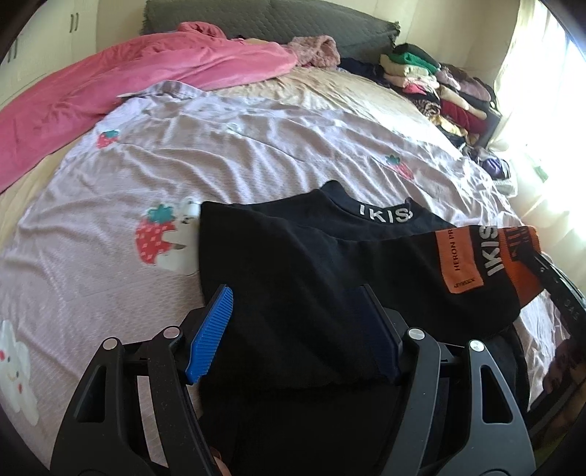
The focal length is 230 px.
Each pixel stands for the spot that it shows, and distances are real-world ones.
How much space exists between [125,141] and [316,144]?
344 mm

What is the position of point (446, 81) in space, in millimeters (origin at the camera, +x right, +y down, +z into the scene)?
(1150, -1135, 1095)

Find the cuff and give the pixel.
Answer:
[520,252]

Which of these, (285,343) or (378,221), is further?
(378,221)

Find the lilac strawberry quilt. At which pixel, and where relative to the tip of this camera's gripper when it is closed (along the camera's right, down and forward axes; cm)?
(219, 146), offset (-10.4, -15.9, 16.5)

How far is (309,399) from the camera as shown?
0.417 feet

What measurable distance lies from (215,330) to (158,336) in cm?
2.7

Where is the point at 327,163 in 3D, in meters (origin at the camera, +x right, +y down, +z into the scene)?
(0.052, -0.105, 0.323)

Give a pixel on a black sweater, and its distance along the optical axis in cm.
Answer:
(293, 263), 17.6 cm

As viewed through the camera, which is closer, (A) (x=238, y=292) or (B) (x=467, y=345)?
(B) (x=467, y=345)

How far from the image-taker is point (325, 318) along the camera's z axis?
0.156 meters

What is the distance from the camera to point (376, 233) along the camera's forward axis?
0.795 feet

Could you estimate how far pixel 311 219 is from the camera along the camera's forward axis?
0.231 metres

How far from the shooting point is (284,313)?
0.155m

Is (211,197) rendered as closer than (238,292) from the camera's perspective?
No

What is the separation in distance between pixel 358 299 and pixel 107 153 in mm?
416

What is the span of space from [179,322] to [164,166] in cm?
20.8

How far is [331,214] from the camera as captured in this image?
0.242 metres

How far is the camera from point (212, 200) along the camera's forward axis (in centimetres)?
23.2

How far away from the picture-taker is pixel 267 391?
12.6cm
